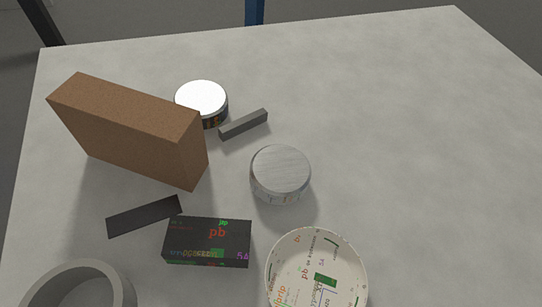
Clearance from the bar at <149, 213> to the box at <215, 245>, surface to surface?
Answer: approximately 15 mm
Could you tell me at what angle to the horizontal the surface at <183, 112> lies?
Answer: approximately 0 deg
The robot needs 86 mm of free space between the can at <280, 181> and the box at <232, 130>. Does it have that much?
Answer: no
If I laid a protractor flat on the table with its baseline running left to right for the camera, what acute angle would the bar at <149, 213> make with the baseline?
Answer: approximately 25 deg
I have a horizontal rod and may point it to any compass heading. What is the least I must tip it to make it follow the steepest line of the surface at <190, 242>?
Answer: approximately 0 deg
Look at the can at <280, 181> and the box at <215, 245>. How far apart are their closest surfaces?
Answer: approximately 43 mm
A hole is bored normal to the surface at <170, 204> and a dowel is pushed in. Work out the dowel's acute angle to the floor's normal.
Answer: approximately 0 deg
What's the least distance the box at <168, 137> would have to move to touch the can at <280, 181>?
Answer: approximately 62 mm
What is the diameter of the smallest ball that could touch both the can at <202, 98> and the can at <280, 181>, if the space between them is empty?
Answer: approximately 91 mm
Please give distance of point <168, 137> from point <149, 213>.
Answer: approximately 123 mm
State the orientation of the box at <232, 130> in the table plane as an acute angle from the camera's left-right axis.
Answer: approximately 36 deg
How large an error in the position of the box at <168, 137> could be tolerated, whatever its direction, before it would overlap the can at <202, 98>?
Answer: approximately 46 mm
